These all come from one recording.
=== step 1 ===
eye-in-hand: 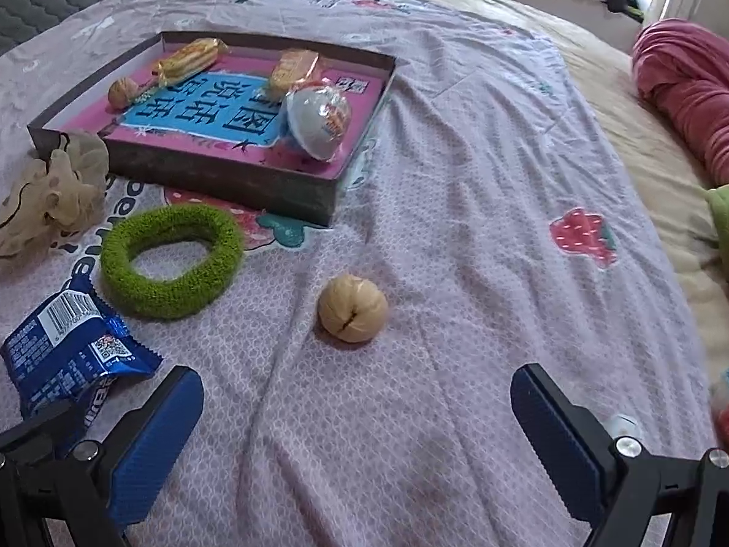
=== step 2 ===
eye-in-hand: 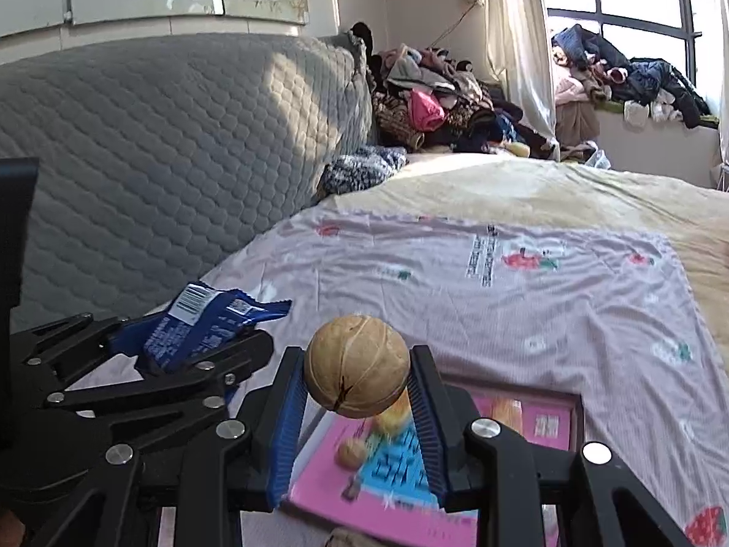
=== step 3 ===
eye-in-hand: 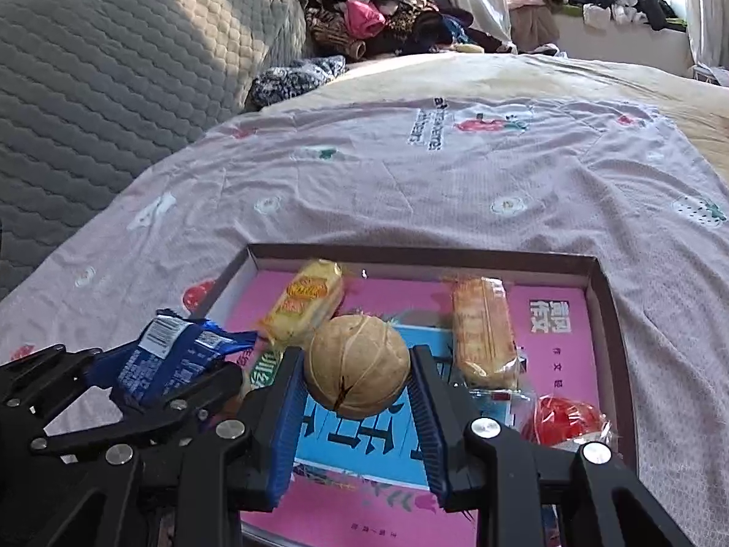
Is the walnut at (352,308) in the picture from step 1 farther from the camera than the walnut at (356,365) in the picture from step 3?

yes

